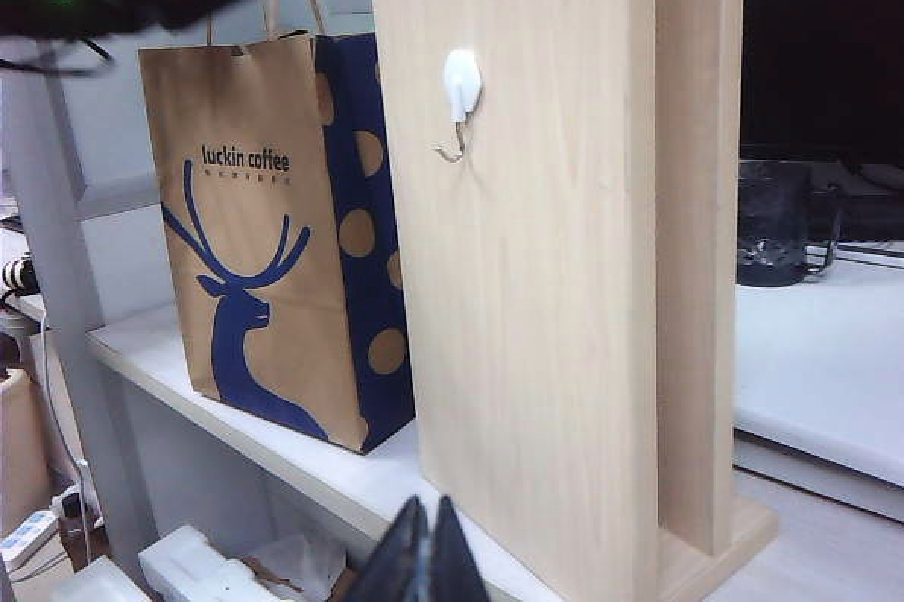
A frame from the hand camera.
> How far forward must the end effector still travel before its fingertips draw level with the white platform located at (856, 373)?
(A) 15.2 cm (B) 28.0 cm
B
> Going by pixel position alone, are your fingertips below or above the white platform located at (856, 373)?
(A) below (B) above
A
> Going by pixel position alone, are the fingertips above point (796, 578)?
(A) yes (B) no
A
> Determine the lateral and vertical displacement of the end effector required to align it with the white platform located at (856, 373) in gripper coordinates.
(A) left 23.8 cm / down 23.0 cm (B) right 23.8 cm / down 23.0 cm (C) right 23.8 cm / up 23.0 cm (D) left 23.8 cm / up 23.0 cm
B
